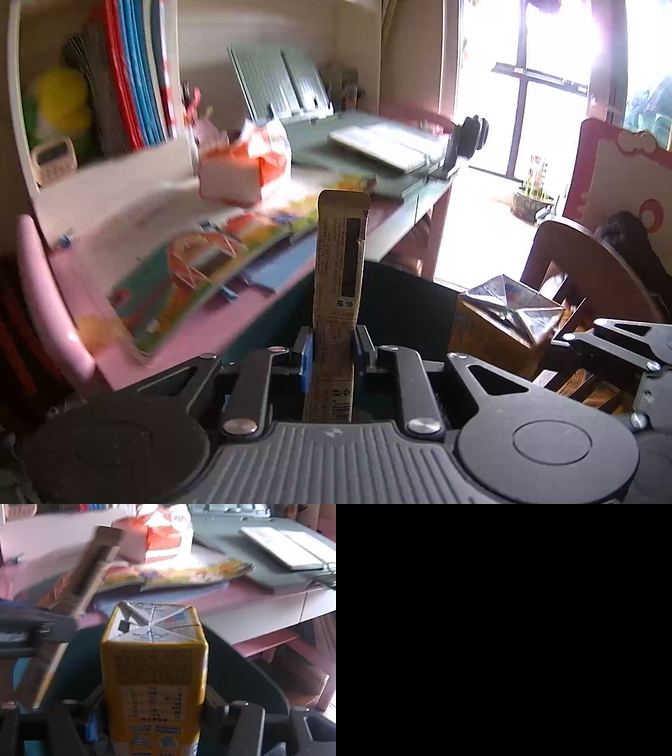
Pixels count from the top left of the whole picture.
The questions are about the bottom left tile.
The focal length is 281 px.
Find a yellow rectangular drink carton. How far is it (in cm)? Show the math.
Position in the image: (154, 678)
Endpoints: (103, 683), (206, 684)
Size in the image = sqrt((206 - 103)^2 + (684 - 683)^2) = 103 px
Actual size ≈ 3.9 cm
Depth = focal length * actual size / size in the image = 281 * 3.9 / 103 = 10.6 cm
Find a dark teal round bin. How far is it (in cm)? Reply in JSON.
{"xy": [252, 681], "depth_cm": 27.4}
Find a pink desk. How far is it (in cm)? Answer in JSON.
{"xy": [238, 596], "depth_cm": 41.7}
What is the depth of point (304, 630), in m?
1.167
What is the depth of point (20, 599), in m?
0.375
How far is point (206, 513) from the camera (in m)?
0.740
